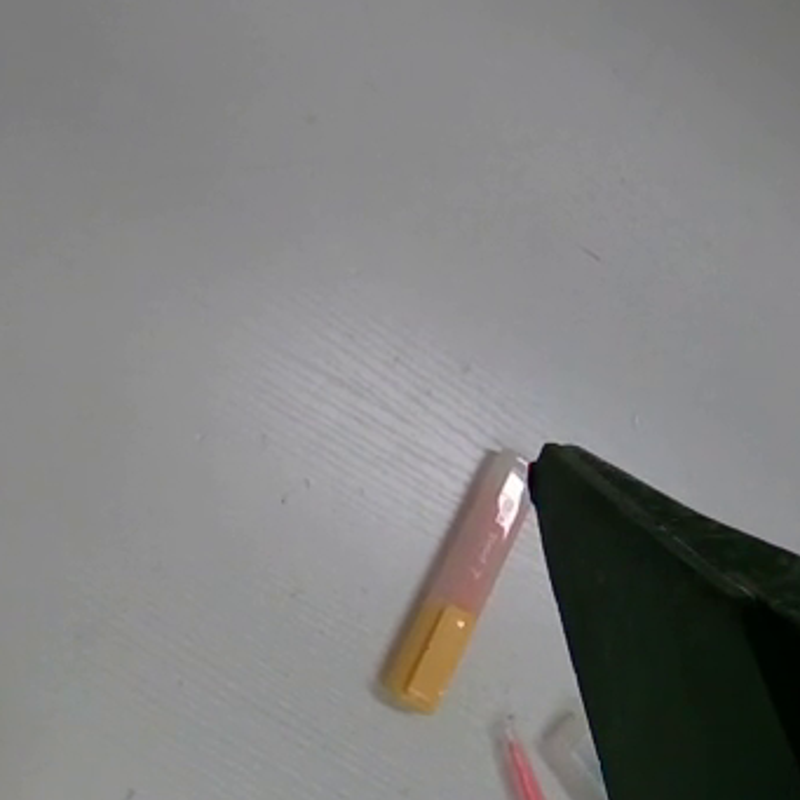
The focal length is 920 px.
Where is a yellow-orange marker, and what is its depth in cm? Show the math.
Position in the image: (437, 636)
Edge pixels: (403, 706), (520, 455)
Size in the image = sqrt((520 - 403)^2 + (706 - 455)^2) = 277 px
Actual size: about 11.9 cm
Depth = focal length * actual size / size in the image = 920 * 11.9 / 277 = 39.5 cm
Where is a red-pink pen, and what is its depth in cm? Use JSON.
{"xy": [526, 782], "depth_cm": 38.7}
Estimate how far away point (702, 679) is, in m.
0.092
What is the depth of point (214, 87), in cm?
40.3
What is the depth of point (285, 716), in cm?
36.7
